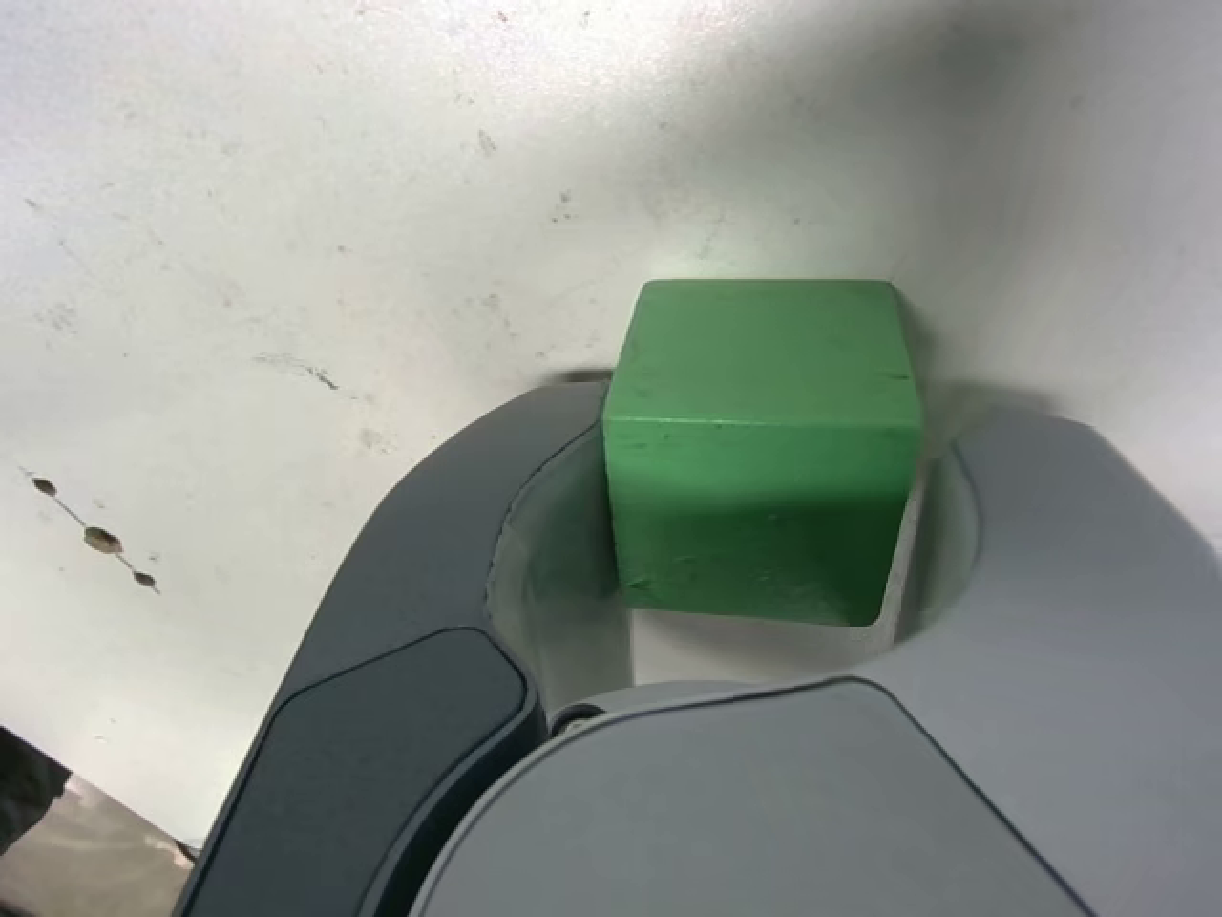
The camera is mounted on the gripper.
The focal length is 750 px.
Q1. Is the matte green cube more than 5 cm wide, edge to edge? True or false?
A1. False

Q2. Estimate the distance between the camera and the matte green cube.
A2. 9.3 cm

